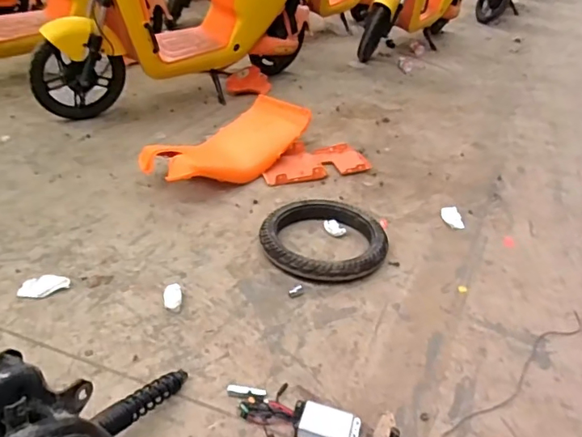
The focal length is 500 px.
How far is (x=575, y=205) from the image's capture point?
1803 mm

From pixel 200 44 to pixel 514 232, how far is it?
1.556m

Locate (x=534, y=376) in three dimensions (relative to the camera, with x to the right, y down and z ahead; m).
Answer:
(0.546, 0.354, 1.125)

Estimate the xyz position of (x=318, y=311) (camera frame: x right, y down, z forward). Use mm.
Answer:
(69, 233, 1250)

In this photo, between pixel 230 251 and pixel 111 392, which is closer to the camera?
pixel 111 392

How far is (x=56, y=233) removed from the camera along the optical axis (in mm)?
1439

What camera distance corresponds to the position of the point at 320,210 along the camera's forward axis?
5.071 feet

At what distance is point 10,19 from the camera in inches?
94.51

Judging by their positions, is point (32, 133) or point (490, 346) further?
point (32, 133)

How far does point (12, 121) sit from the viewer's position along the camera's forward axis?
2031mm

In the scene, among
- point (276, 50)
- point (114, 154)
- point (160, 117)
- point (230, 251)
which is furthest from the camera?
point (276, 50)

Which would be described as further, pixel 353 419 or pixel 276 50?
pixel 276 50

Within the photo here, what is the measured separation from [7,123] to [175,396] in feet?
5.038

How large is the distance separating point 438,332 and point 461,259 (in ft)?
1.063

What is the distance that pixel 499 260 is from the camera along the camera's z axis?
1.471 metres

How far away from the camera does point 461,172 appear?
6.355 ft

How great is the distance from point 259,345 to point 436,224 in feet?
2.488

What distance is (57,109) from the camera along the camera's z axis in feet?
6.665

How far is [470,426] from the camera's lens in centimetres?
101.0

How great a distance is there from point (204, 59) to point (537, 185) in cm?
148.1

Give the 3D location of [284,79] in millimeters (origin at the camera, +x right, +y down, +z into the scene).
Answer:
(-32, -723, 2616)

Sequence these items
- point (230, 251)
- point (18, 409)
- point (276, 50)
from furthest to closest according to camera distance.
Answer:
point (276, 50), point (230, 251), point (18, 409)

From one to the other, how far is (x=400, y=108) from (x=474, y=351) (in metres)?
1.550
